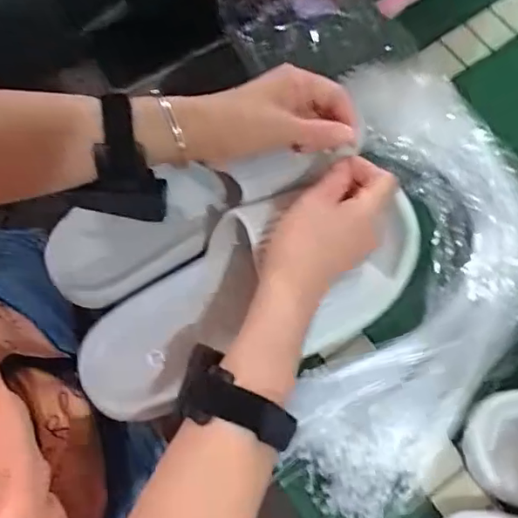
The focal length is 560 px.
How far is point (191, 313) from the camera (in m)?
0.39
